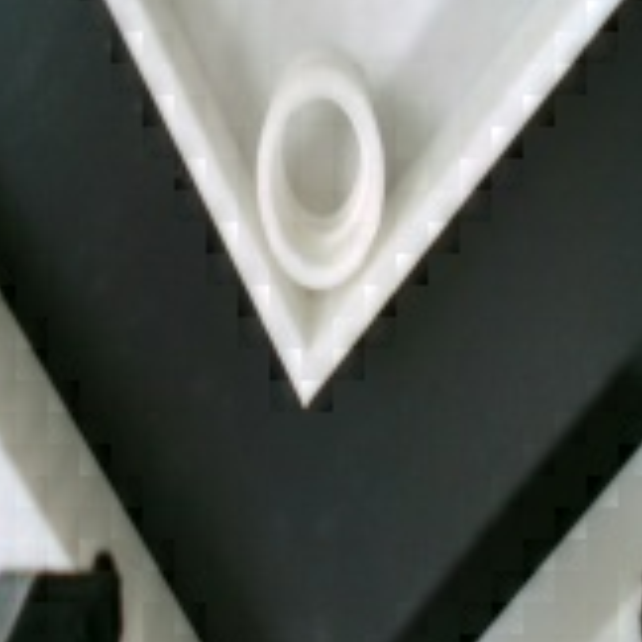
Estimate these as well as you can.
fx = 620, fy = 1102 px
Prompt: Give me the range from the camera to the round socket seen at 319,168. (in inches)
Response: 7.3 inches.

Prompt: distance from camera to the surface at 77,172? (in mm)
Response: 185 millimeters.

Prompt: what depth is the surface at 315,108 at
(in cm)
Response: 18.2 centimeters.

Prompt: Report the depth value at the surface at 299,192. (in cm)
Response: 18.7 centimeters.

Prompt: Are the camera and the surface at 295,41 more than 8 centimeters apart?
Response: Yes.

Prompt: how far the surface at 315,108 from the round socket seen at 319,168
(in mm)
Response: 10 millimeters.

